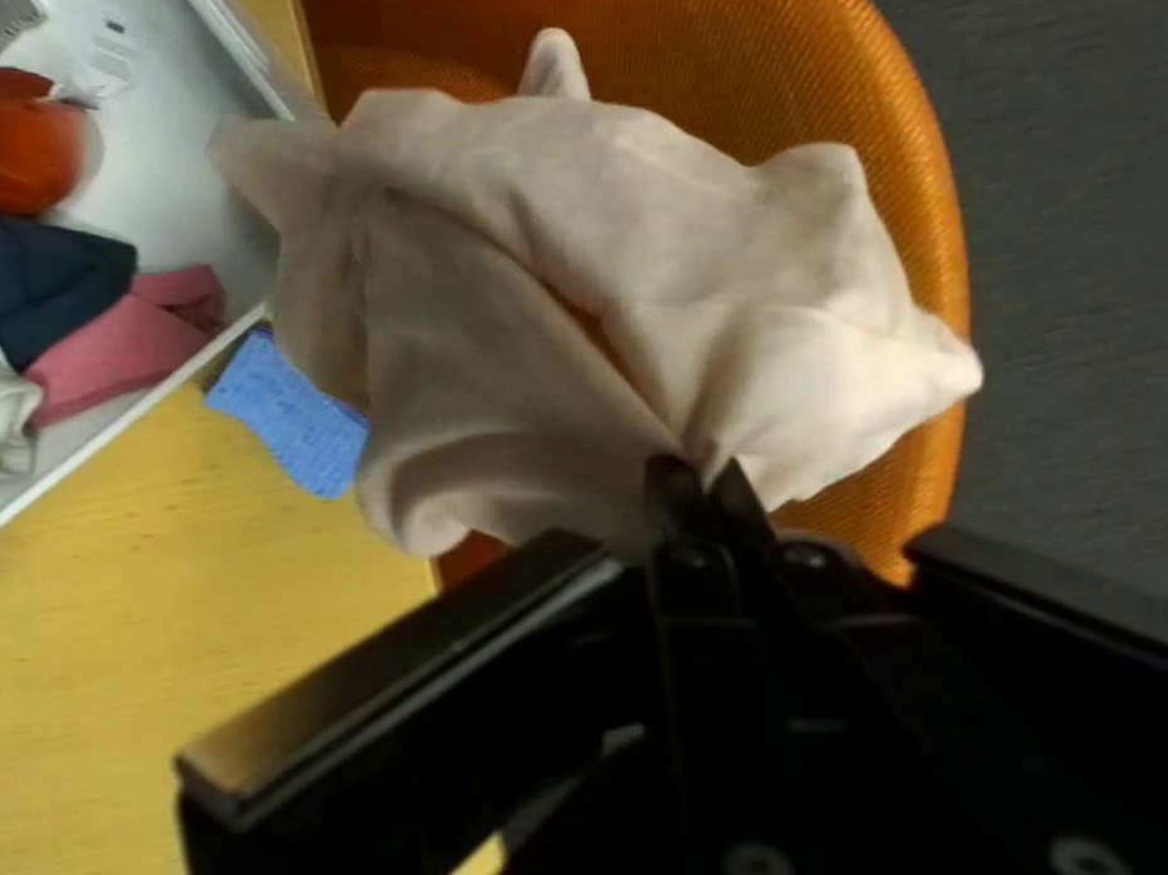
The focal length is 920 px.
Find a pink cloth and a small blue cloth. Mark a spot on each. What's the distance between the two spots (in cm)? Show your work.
Pink cloth: at (128, 343), depth ~ 54.6 cm
Small blue cloth: at (292, 411), depth ~ 58.5 cm
Offset in the image plane ~ 9.5 cm
Depth offset = 58.5 - 54.6 = 3.9 cm
Distance = sqrt(offset in the image plane**2 + depth offset**2) = sqrt(9.5**2 + 3.9**2) = 10.3 cm
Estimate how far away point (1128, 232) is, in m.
1.37
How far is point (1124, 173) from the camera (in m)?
1.34
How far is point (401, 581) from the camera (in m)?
0.64
